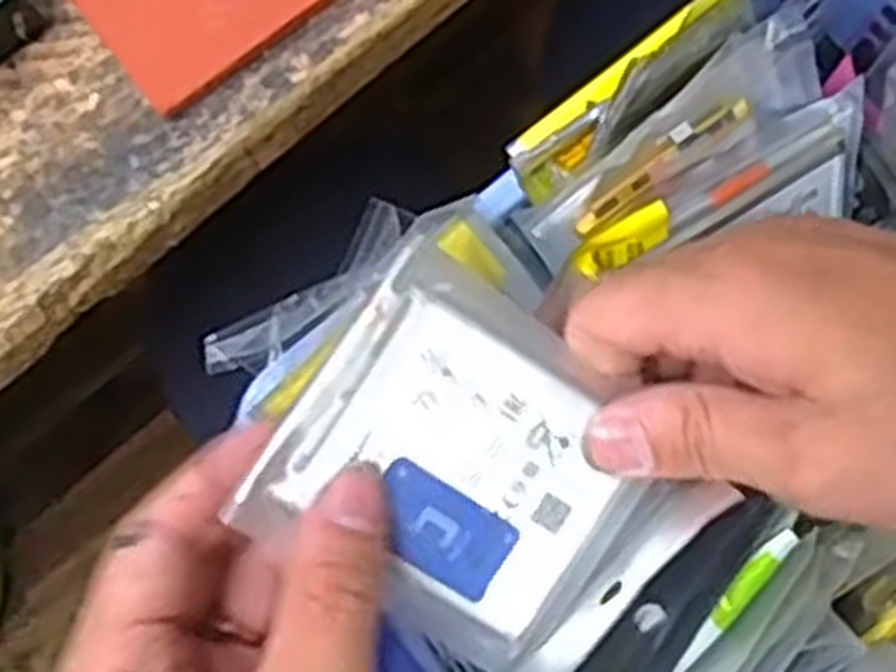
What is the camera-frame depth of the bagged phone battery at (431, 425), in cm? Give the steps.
Opposite edges: (432, 234), (234, 530)
Real size across the view ≈ 9.0 cm
Apparent size = √((432 - 234)² + (530 - 234)²) = 356 px
Focal length ≈ 1230 px
Depth = focal length · real size / apparent size = 1230 · 9.0 / 356 = 31.1 cm
